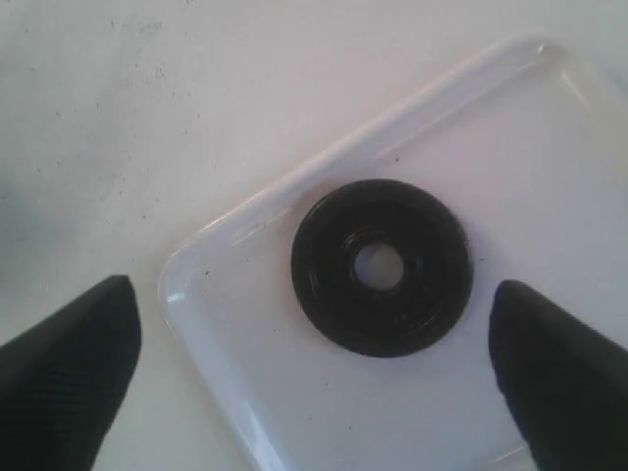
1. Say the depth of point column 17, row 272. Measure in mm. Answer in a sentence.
From the viewpoint of this photo, point column 17, row 272 is 307mm away.
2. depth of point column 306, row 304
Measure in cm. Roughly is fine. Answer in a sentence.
Seen from the camera, point column 306, row 304 lies at a depth of 26cm.
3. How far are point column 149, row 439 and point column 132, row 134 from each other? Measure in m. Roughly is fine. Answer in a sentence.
A string stretched from point column 149, row 439 to point column 132, row 134 would measure 0.18m.
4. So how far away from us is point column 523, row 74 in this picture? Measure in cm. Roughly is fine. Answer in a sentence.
Point column 523, row 74 has a depth from the camera of 26cm.
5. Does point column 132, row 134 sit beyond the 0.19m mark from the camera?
Yes.
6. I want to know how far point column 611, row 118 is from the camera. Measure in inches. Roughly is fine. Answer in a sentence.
The depth of point column 611, row 118 is 10in.
